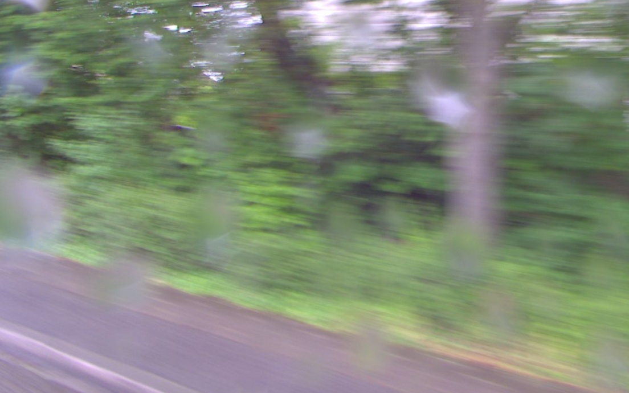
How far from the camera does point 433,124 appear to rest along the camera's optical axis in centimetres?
736

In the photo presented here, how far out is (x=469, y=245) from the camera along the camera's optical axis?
6116 millimetres

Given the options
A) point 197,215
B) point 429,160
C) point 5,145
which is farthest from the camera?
point 5,145

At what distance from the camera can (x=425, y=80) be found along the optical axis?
27.1 ft

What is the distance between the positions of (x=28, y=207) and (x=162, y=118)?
2.42 metres

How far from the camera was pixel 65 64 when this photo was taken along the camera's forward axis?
9251mm

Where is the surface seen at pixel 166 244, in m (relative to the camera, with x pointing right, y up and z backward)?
(-1.85, -0.59, -7.54)

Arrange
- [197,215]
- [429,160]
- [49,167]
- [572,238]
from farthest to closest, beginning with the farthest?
[49,167] > [429,160] > [197,215] > [572,238]

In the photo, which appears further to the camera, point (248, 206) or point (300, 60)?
point (300, 60)

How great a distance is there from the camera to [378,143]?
714cm

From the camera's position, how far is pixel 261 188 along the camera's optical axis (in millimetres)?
7713

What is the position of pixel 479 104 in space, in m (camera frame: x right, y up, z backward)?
(1.69, 0.91, -5.59)

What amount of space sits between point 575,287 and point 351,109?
3.81 m

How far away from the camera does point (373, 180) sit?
7387mm

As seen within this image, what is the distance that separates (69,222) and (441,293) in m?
5.81

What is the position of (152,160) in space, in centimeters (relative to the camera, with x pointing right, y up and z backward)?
(-237, 51, -889)

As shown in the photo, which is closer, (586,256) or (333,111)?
(586,256)

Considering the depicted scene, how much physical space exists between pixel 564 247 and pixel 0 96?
9.16 metres

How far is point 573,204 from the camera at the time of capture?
19.7ft

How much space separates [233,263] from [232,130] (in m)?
2.40

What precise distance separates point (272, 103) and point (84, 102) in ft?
12.8

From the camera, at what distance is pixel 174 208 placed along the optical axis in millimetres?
7349

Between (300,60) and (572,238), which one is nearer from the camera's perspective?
(572,238)
